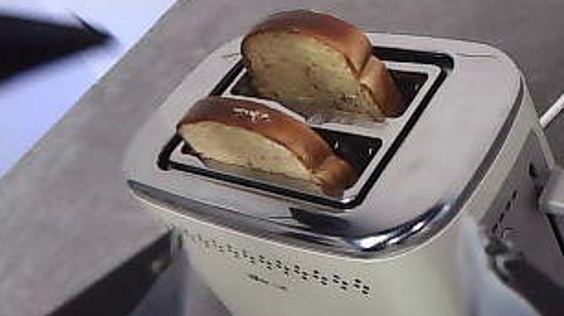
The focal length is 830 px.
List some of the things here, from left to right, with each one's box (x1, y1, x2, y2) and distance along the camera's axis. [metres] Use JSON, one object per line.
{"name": "bread slice", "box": [176, 97, 358, 195], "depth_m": 0.449}
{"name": "bread slice", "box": [241, 9, 404, 119], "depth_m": 0.498}

